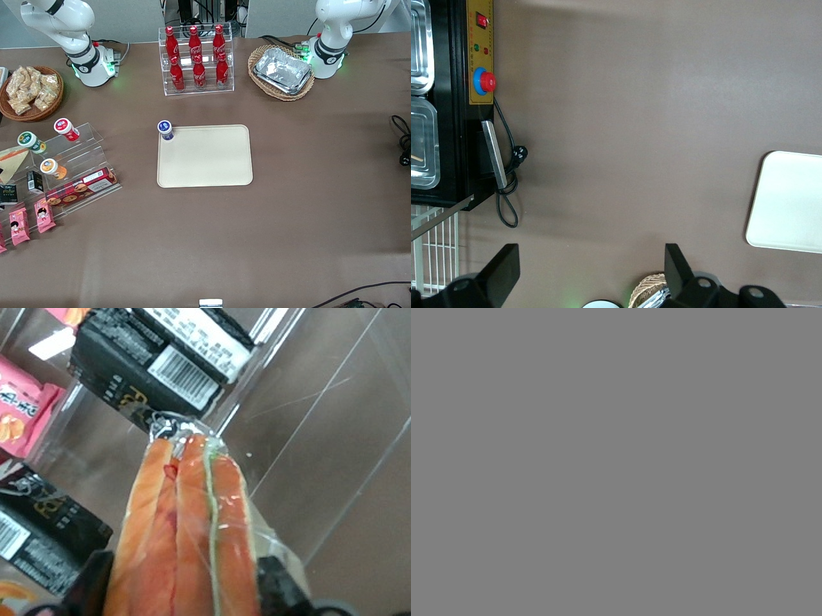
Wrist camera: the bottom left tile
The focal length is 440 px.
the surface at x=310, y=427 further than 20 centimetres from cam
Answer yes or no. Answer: Yes.
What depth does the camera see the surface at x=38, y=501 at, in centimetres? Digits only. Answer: 24.5
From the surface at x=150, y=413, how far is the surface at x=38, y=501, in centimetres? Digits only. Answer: 8.0
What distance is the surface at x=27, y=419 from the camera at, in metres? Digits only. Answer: 0.296
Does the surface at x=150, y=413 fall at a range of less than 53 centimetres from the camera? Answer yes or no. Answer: Yes.
